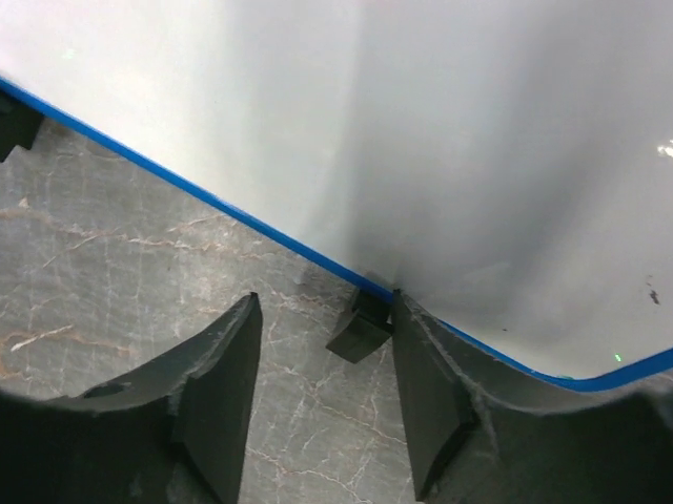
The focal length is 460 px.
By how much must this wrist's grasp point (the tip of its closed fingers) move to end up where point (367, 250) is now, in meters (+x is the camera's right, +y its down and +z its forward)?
(0.015, -0.018, 0.015)

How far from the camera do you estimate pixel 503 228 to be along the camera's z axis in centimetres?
14.6

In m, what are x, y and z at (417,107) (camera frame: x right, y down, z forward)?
(0.024, -0.044, 0.137)

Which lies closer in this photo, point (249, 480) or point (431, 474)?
point (431, 474)

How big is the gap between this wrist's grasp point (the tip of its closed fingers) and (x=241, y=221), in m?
0.051

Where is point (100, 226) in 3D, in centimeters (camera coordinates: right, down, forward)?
(-9.8, -1.1, 18.6)

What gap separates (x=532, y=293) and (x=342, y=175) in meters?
0.075

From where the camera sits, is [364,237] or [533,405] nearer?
[533,405]

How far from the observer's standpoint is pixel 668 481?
1.28 inches

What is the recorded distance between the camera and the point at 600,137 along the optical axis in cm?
12.7

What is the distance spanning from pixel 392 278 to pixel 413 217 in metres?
0.026

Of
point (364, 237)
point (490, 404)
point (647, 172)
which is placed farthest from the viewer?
point (364, 237)

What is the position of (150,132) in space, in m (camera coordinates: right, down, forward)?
(-0.068, -0.044, 0.166)

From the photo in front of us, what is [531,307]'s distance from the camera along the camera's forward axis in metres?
0.156

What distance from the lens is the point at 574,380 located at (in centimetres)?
16.8

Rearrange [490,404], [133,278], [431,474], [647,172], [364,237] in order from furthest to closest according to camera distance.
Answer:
[133,278] > [364,237] > [647,172] > [431,474] > [490,404]

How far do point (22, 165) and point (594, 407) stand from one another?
218 mm

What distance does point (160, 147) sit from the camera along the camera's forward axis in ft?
0.551

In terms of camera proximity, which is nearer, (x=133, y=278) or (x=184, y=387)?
(x=184, y=387)

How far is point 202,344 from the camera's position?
3.91 inches

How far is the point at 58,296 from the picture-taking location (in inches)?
7.60

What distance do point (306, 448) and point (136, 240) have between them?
0.111 metres

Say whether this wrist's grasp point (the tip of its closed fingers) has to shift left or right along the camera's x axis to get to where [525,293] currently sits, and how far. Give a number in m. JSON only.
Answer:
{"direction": "right", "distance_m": 0.067}

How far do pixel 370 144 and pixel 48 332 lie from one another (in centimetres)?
16.2

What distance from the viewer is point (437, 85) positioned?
0.437 ft

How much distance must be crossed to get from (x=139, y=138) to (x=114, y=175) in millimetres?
25

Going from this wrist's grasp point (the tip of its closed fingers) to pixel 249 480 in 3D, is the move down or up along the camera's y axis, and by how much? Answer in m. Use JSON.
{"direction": "down", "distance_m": 0.081}
